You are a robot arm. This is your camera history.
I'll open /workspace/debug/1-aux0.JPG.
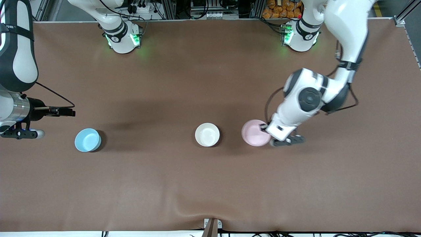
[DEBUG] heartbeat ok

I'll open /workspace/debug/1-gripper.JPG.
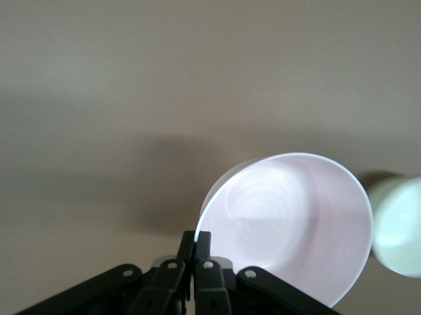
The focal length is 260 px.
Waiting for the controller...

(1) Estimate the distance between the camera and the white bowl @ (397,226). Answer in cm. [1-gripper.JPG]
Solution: About 29.1 centimeters
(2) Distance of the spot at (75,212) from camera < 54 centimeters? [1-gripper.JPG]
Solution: Yes
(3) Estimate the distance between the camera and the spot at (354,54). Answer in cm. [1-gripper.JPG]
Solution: About 28.3 centimeters
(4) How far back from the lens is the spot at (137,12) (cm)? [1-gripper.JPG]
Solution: About 25.7 centimeters
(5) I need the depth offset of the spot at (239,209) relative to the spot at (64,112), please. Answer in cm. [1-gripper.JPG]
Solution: About -8.0 centimeters
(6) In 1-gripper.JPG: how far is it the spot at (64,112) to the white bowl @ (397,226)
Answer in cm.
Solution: About 39.3 centimeters
